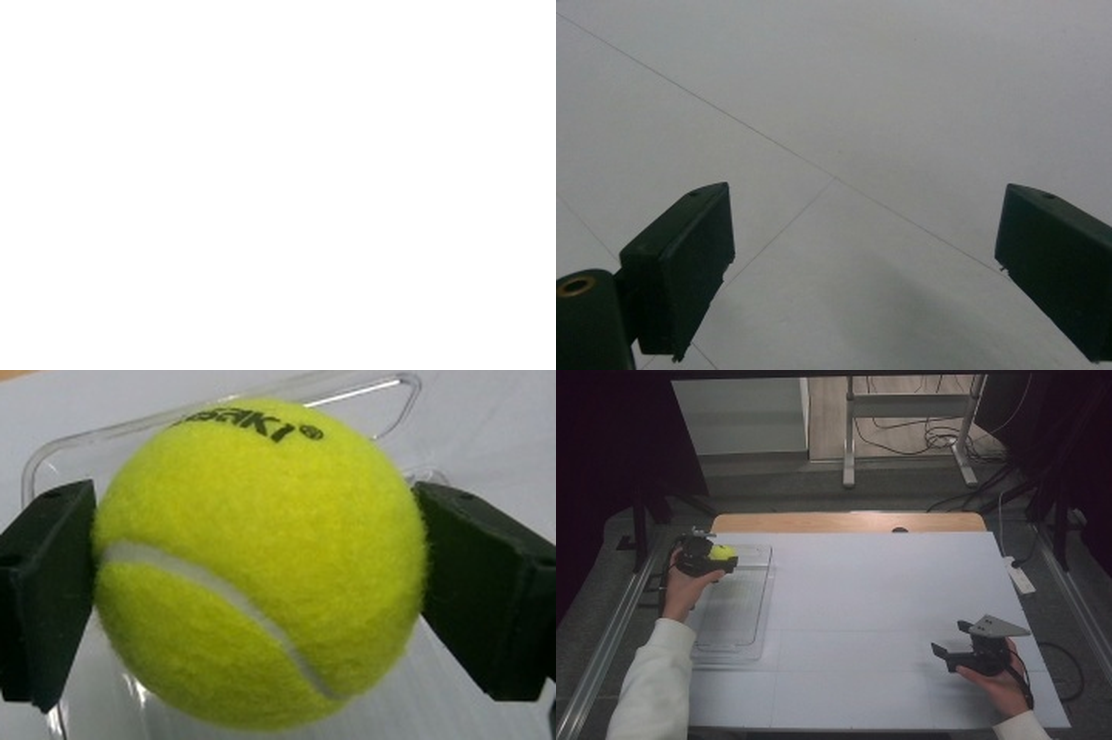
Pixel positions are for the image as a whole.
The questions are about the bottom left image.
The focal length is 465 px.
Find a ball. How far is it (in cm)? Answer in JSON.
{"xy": [259, 561], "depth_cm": 7.6}
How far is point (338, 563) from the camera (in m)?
0.078
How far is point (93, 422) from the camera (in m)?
0.225
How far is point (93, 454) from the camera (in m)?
0.132
